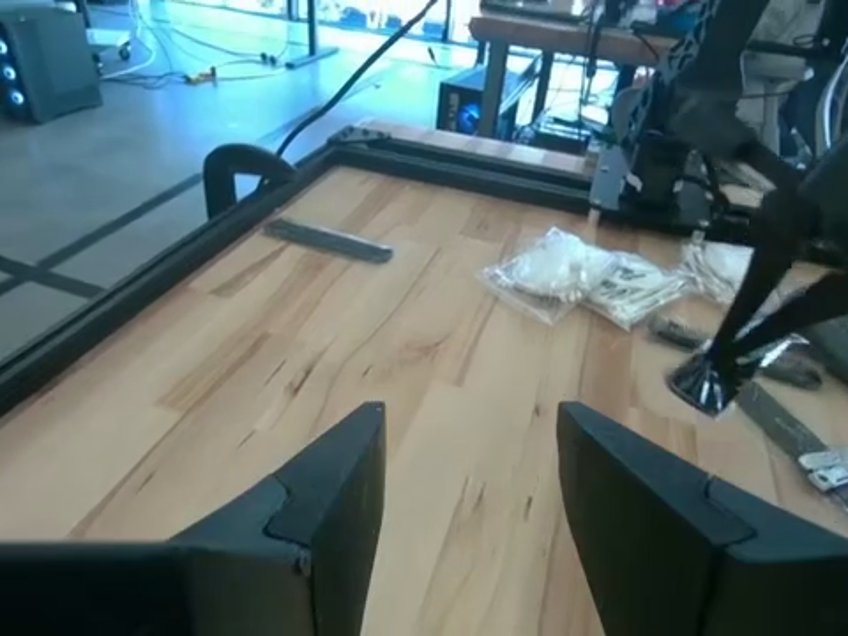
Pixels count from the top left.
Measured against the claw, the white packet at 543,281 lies right.
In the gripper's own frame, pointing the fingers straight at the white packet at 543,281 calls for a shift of 3.3 inches right and 2.9 inches down.
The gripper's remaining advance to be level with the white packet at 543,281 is 14.2 inches.
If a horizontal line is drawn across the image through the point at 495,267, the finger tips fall below it.
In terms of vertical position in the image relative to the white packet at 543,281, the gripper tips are further down.
